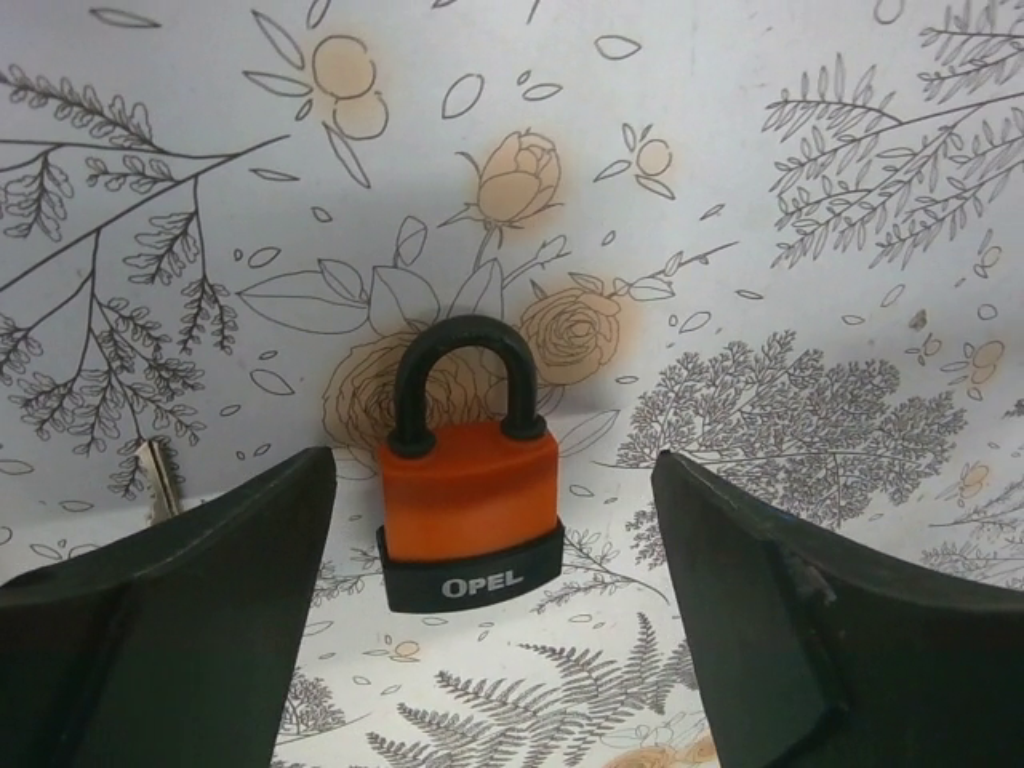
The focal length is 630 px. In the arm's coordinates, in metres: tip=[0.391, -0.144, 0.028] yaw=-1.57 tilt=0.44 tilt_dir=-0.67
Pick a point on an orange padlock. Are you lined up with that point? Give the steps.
Orange padlock: pixel (471, 532)
Spot straight below the gripper: (493, 465)
Gap right in the image: about -0.008 m
Gap up in the image: about -0.010 m
Image right, in the arm's axes = (cos(yaw), sin(yaw)) = (cos(-1.57), sin(-1.57)) = (0.001, -1.000)
Image up, in the arm's axes = (-sin(yaw), cos(yaw)) = (1.000, 0.001)
Move = gap right * image right + gap up * image up = -0.008 * (0.001, -1.000) + (-0.010) * (1.000, 0.001) = (-0.010, 0.008) m
Goal = tip + move = (0.391, -0.144) + (-0.010, 0.008) = (0.381, -0.136) m
Length of the move = sqrt((-0.010)^2 + 0.008^2) = 0.013 m
Lined up (within 0.02 m)? 0.013 < 0.02, so yes
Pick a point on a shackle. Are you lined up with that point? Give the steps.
Shackle: pixel (410, 440)
Spot straight below the gripper: (493, 465)
Gap right in the image: about -0.019 m
Gap up in the image: about 0.011 m
Image right, in the arm's axes = (cos(yaw), sin(yaw)) = (cos(-1.57), sin(-1.57)) = (0.001, -1.000)
Image up, in the arm's axes = (-sin(yaw), cos(yaw)) = (1.000, 0.001)
Move = gap right * image right + gap up * image up = -0.019 * (0.001, -1.000) + 0.011 * (1.000, 0.001) = (0.011, 0.019) m
Goal = tip + move = (0.391, -0.144) + (0.011, 0.019) = (0.402, -0.125) m
Length of the move = sqrt(0.011^2 + 0.019^2) = 0.022 m
Lined up (within 0.02 m)? 0.022 >= 0.02, so no
